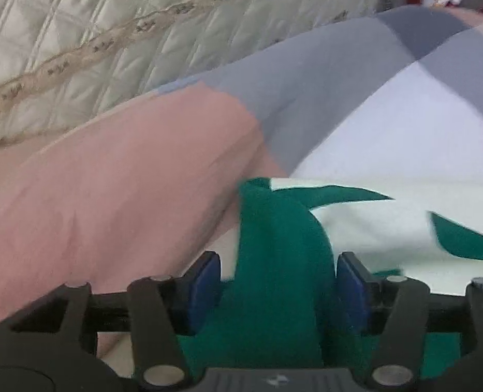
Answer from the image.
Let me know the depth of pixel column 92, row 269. It's 21.5 cm away.
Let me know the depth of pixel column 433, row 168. It's 28.1 cm away.
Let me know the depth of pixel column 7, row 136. It's 38.5 cm away.
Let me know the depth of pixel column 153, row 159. It's 25.0 cm away.
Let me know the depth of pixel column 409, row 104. It's 30.8 cm away.
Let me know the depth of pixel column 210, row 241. It's 25.0 cm away.
